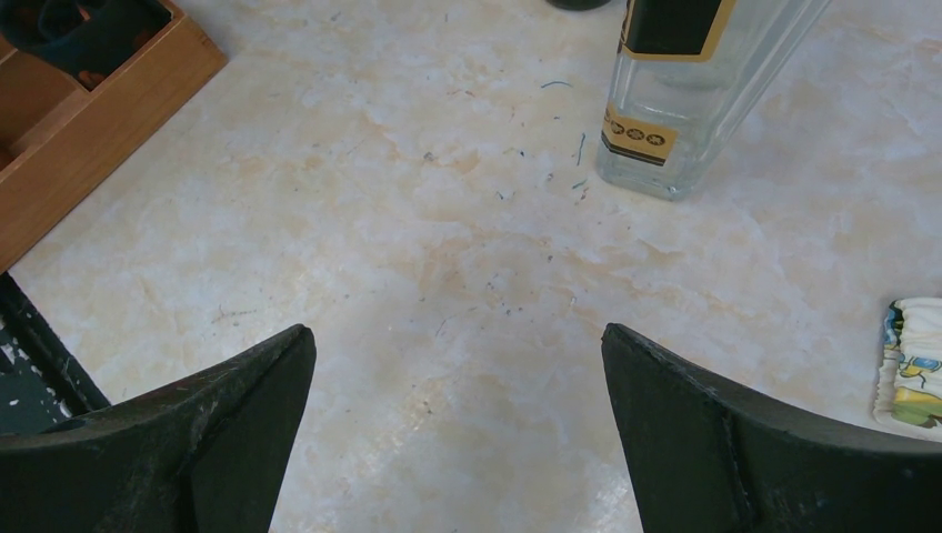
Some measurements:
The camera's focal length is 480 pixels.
If you stood in front of the camera looking at it, would the wooden tray at (73, 130) be on your left? Return JSON.
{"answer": "no"}

Which way does the wooden tray at (73, 130) travel if it's shoved inward, toward the photo's middle, left or right? Return JSON.
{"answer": "right"}

The labelled bottle at (704, 49) should sit in the middle of the final image. Trimming is not allowed, only adding canvas: which side, left or right? Return JSON.
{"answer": "right"}

